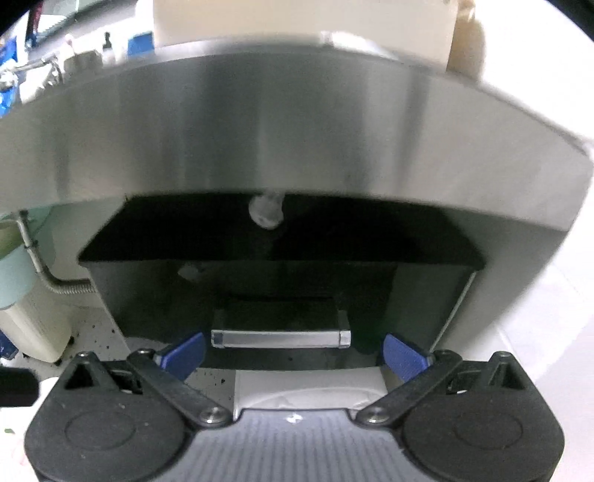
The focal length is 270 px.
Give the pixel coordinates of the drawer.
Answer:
[148, 296]

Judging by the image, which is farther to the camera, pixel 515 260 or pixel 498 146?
pixel 515 260

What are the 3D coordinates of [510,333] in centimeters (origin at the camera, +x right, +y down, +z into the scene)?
(23.1, 6.8, 22.7)

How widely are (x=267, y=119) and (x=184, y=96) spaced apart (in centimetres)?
4.8

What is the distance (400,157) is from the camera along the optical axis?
0.477ft

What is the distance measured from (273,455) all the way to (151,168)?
0.527ft

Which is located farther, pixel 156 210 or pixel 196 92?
pixel 156 210

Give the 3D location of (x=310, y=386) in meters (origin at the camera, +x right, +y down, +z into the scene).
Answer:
(0.023, 0.192, 0.430)

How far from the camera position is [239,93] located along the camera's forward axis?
11.8 centimetres

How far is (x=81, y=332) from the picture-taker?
0.789 m

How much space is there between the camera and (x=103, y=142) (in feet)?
0.407

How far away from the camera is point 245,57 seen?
0.105 m

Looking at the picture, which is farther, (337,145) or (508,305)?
(508,305)

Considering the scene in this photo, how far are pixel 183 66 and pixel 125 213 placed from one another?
0.245 m

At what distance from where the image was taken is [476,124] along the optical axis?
127 millimetres

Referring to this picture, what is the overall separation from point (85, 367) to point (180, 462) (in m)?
0.056

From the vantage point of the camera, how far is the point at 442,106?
0.399 ft

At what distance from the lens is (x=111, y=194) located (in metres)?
0.149
